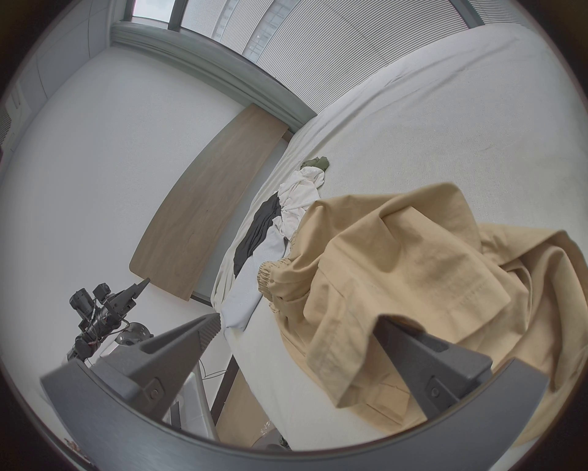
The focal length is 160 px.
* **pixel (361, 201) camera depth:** 0.181 meters.
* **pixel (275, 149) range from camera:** 1.236 meters.
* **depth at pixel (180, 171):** 0.829 meters.
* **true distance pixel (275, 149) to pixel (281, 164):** 0.439 meters.
